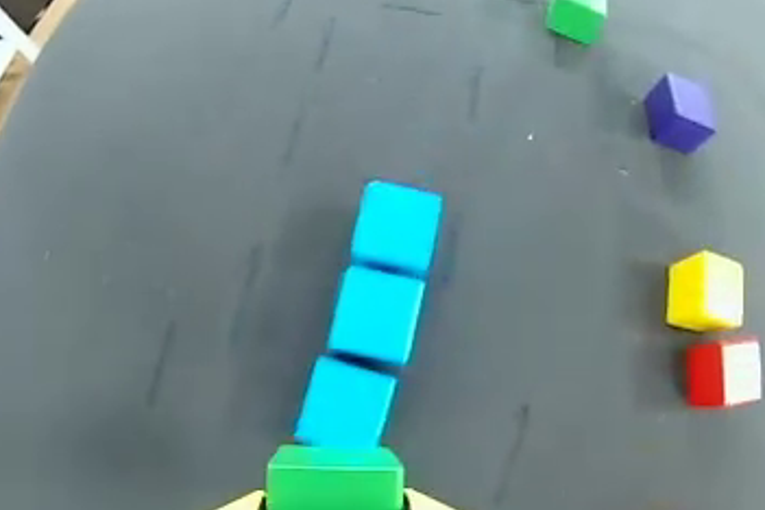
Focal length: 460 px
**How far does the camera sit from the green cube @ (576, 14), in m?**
About 0.188 m from the camera.

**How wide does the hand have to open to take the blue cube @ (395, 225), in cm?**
Something like 3.1 cm.

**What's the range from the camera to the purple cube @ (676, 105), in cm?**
Depth: 16.8 cm.

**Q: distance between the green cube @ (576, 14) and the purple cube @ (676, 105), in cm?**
My estimate is 7.7 cm.

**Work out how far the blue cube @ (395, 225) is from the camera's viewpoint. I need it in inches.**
Maybe 6.7 in.

